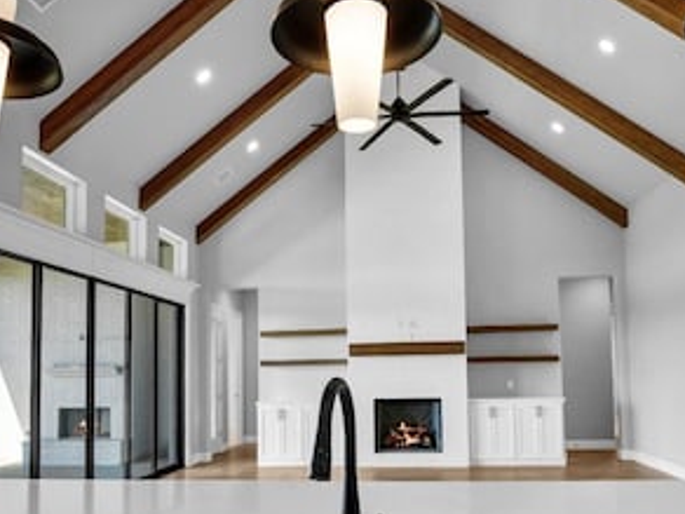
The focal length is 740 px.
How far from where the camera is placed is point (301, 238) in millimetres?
9568

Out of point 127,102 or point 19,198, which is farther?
point 127,102

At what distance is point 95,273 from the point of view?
6292 millimetres

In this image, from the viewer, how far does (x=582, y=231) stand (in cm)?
912

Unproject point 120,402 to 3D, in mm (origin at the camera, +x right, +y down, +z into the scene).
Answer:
(-2017, 1335, 6662)

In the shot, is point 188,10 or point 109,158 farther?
point 109,158

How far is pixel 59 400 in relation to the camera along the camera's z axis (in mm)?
5587

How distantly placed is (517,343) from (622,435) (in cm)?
165

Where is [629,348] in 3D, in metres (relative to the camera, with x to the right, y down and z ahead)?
(3.38, 1.10, 8.73)

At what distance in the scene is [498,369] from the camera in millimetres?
8970

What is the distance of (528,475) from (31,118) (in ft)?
18.1

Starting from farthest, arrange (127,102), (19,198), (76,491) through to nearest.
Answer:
1. (127,102)
2. (19,198)
3. (76,491)

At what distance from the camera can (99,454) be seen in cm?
618

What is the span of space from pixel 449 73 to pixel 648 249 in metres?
2.91

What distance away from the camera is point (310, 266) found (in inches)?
375

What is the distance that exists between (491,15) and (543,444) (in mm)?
4403

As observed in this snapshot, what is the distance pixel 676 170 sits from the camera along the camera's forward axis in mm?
6843

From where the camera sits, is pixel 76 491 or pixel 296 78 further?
pixel 296 78

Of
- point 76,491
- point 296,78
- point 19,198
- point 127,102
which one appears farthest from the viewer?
point 296,78

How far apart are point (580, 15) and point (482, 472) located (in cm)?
438

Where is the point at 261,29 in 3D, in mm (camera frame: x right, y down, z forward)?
(-694, -1922, 6558)

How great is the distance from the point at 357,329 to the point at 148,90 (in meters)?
3.28

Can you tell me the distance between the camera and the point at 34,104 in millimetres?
5476
